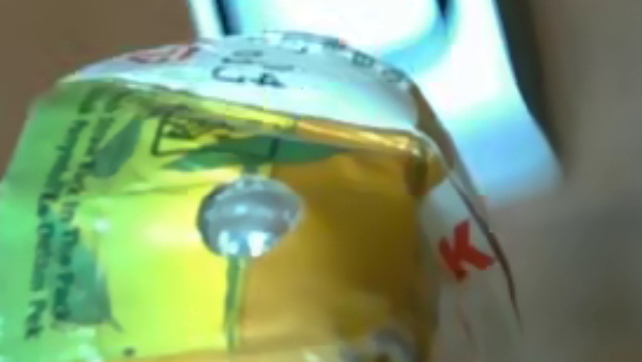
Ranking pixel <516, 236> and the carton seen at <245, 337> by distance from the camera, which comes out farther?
Pixel <516, 236>
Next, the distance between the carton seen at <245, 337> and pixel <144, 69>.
About 3.8 cm
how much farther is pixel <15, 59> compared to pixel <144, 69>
About 34.1 cm
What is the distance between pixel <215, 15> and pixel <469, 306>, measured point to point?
About 18.5 cm
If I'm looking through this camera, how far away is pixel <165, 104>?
About 7.5 cm
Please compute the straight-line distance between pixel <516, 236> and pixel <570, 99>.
About 4.8 cm
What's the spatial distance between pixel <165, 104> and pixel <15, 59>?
About 38.5 cm
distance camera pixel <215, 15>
About 24.2 cm
